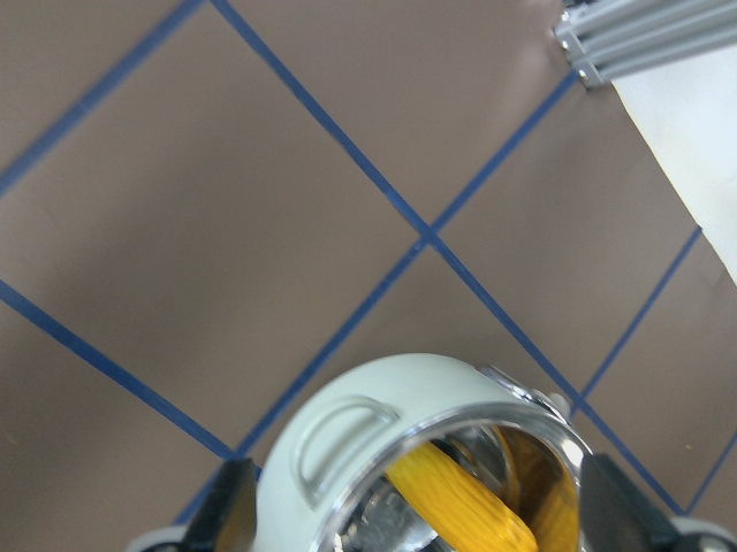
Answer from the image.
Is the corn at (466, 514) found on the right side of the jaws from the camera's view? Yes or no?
Yes
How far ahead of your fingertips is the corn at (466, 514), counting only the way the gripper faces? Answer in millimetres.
About 211 mm
